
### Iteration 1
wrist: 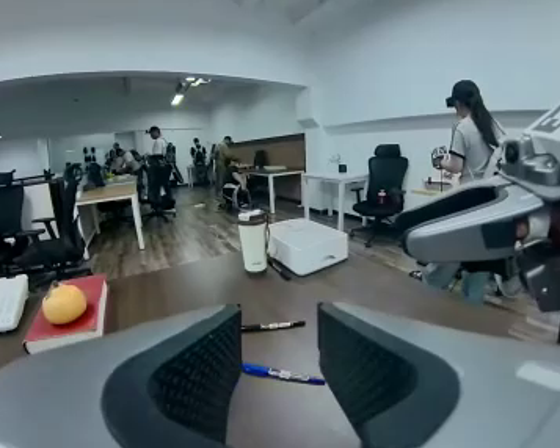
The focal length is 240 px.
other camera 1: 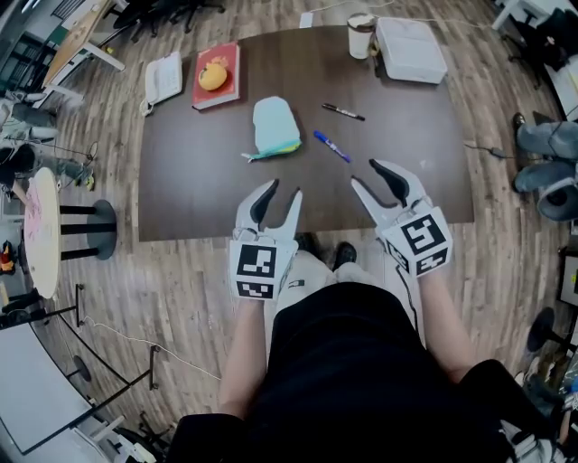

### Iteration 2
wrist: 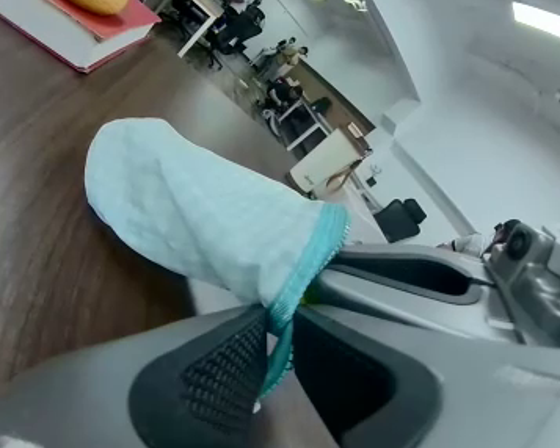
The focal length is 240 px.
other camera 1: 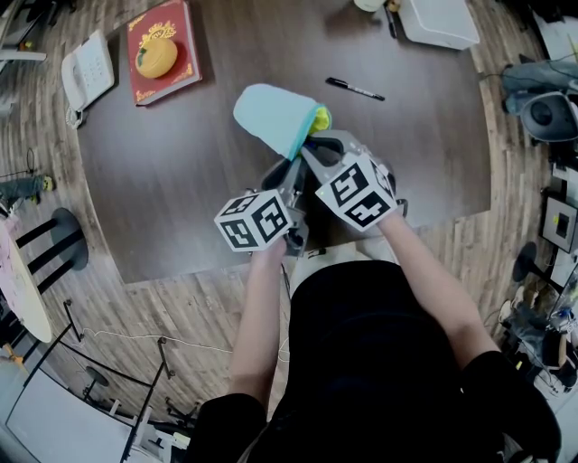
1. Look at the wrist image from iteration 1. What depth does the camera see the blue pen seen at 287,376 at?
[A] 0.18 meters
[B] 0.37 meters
B
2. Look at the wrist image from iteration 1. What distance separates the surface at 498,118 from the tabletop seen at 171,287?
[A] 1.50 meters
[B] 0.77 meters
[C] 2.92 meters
C
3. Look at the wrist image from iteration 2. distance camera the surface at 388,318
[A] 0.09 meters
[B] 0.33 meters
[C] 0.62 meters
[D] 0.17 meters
A
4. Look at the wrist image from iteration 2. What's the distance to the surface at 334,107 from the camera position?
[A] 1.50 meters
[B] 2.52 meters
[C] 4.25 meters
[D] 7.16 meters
C
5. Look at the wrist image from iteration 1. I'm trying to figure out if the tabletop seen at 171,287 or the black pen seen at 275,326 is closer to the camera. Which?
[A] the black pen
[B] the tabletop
A
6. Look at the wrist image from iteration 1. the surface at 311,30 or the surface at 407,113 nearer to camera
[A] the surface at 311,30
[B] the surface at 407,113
B
